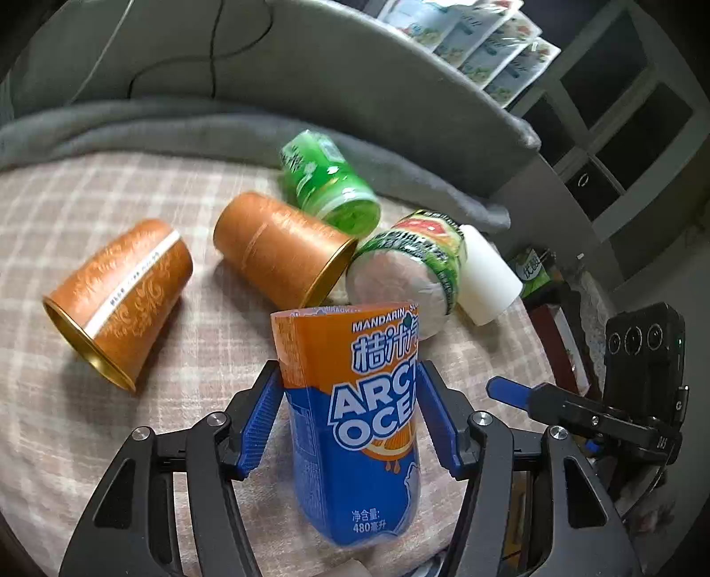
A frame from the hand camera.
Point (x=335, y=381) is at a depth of 9 centimeters.
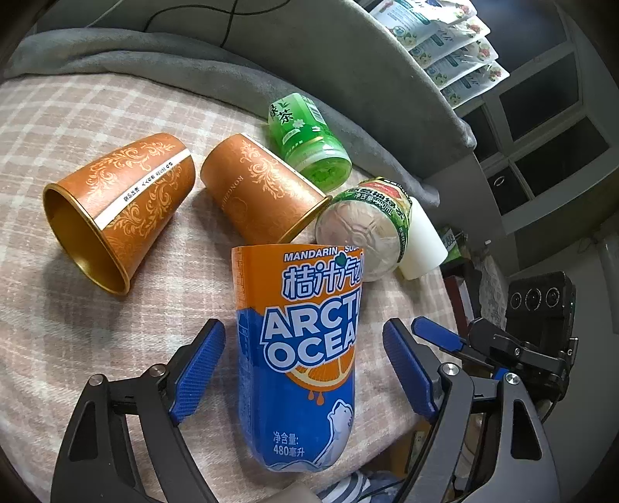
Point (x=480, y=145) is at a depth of 125 centimeters.
